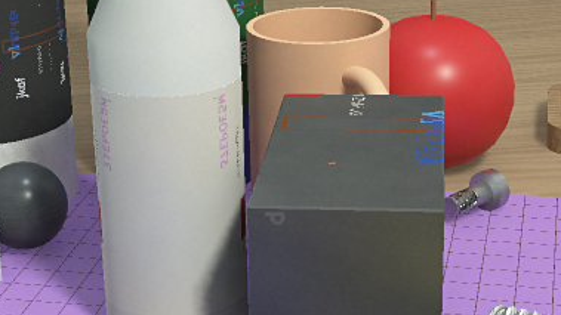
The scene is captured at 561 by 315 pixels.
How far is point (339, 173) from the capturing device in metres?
0.52

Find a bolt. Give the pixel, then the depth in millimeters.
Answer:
(480, 194), 667 millimeters

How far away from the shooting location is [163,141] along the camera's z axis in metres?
0.52

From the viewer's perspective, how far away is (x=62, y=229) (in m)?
0.67

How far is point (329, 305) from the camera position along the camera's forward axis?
50.3 cm

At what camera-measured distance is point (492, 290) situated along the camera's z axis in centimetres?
59.7

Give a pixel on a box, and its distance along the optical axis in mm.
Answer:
(350, 246), 495 mm
